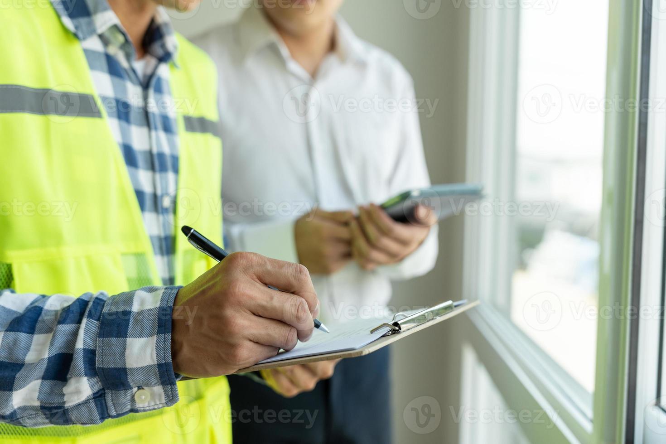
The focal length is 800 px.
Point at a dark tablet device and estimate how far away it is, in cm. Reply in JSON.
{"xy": [433, 200], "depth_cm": 106.5}
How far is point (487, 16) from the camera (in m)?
1.550
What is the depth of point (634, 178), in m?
0.810
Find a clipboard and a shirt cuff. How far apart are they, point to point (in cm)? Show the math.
Clipboard: pixel (390, 337), depth ≈ 62.6 cm
Shirt cuff: pixel (137, 351), depth ≈ 65.7 cm
Gap in the image plane ≈ 20.6 cm
Depth gap = 65.7 − 62.6 = 3.1 cm
Total distance = √(gap in the image plane² + depth gap²) = √(20.6² + 3.1²) = 20.8 cm
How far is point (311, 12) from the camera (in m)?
1.202
